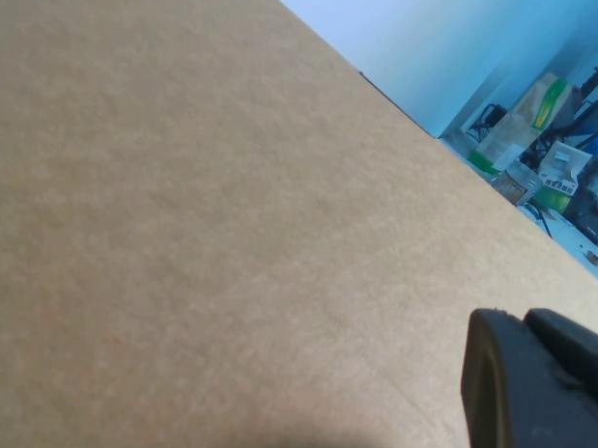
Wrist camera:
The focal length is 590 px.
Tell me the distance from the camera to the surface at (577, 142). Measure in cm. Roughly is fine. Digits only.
120

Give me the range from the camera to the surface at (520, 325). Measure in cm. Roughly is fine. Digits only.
11

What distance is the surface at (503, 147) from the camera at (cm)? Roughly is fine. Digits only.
111

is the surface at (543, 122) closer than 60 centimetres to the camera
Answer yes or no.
no

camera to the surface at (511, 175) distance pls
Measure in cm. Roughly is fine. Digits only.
109

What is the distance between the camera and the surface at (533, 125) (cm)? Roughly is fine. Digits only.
111

